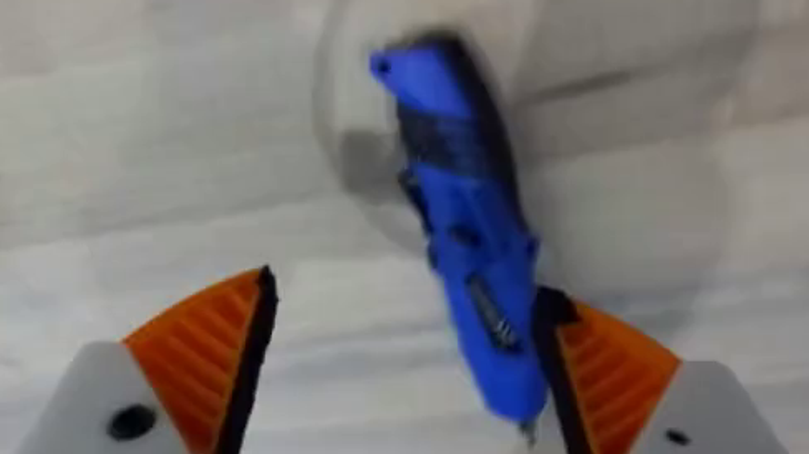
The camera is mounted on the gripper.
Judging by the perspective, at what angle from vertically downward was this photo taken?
20°.
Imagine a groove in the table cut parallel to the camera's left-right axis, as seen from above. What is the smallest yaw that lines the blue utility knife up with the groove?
72°.
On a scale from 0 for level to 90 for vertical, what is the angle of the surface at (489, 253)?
10°.
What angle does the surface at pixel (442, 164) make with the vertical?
77°.
